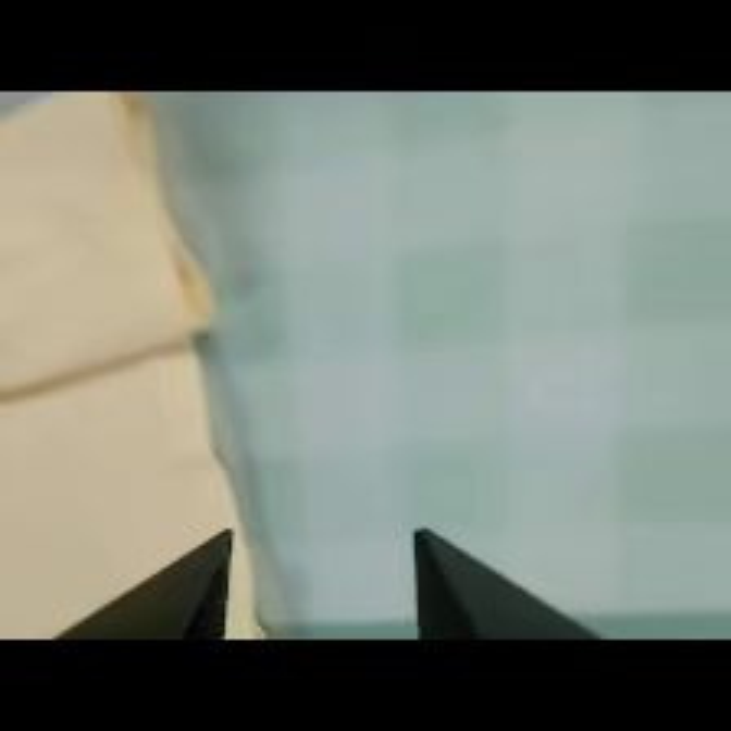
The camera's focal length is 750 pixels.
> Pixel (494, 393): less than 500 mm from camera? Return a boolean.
True
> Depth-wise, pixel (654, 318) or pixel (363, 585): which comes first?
That would be pixel (654, 318).
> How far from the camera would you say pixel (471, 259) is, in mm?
274 mm or so.
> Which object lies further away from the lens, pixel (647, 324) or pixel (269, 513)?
My answer is pixel (269, 513).
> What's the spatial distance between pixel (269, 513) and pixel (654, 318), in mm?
169 mm or so.
